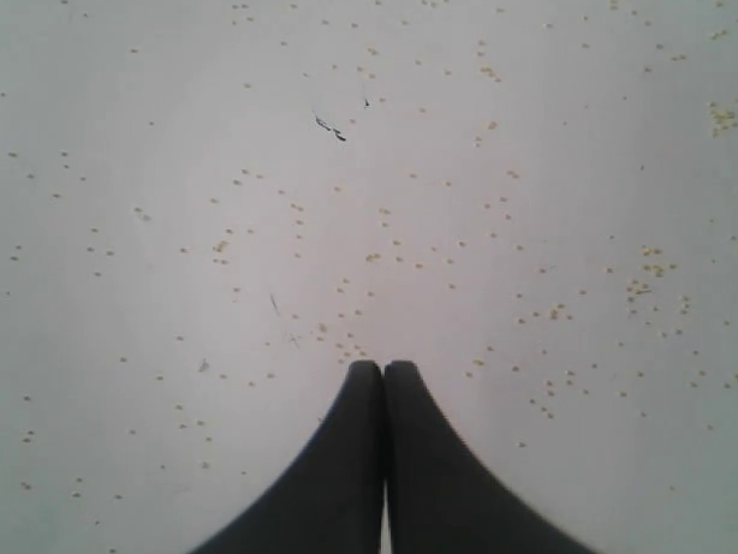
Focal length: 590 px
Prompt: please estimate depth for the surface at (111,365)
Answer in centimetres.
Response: 23.3 cm.

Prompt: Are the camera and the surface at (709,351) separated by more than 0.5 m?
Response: No.

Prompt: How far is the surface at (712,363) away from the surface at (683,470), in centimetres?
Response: 4.0 cm.

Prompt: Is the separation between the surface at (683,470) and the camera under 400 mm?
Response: Yes.

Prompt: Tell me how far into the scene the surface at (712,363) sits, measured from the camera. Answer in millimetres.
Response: 215 mm.

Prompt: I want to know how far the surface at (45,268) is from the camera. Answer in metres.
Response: 0.234 m.

